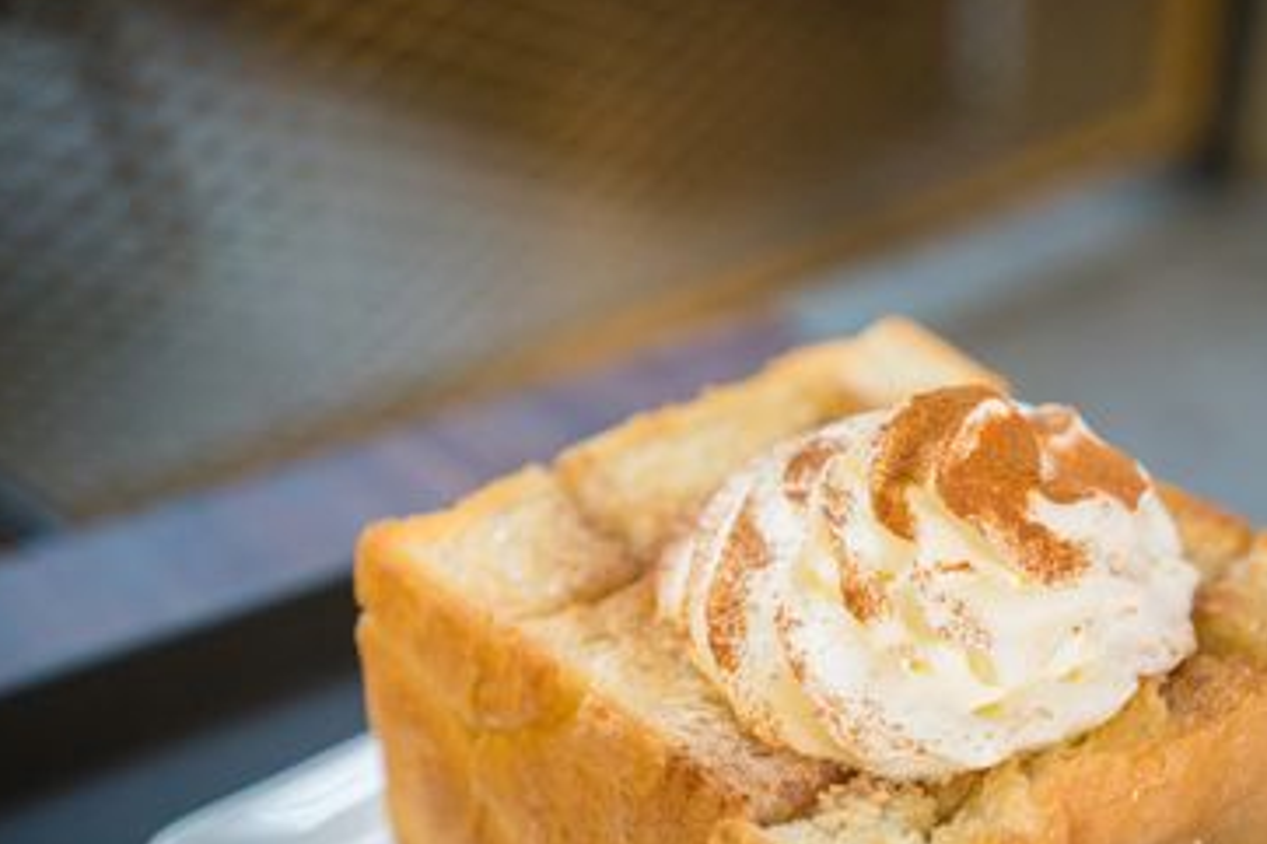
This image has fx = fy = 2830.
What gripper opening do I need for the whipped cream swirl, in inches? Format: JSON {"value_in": 2.5}
